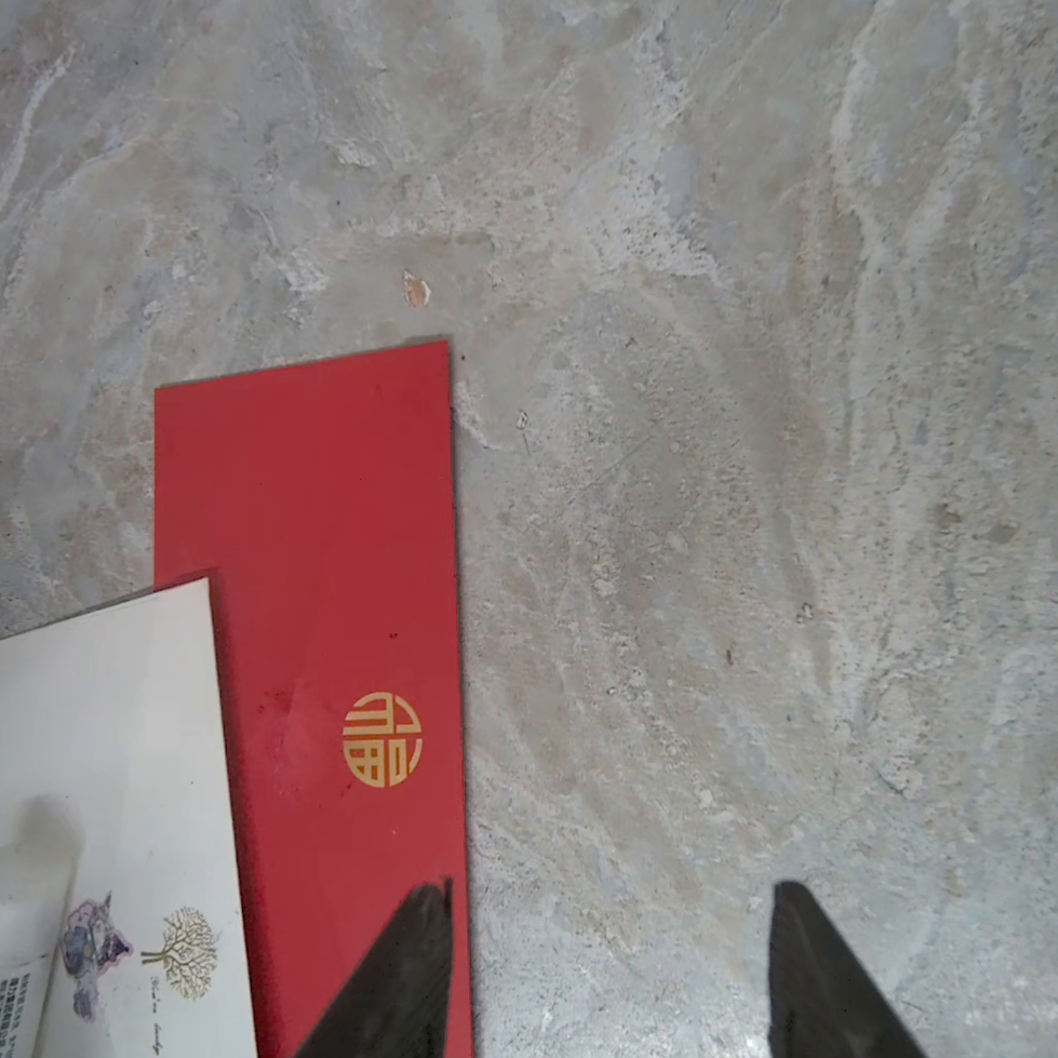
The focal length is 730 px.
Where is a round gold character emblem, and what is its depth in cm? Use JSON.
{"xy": [380, 730], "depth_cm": 21.7}
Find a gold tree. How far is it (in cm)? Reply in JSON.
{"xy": [186, 955], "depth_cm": 22.6}
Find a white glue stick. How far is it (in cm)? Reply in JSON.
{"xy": [19, 879], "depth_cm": 24.0}
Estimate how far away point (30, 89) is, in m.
0.283
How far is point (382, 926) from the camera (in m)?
0.212
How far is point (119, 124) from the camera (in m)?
0.270
